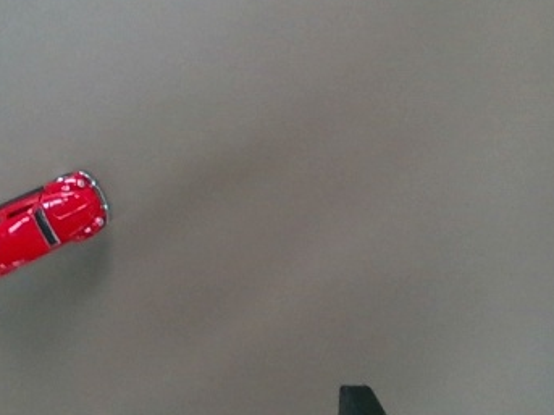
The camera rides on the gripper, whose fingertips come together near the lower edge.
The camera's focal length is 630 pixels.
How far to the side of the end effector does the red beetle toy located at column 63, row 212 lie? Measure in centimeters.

left by 8

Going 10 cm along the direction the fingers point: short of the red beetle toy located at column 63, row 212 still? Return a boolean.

true

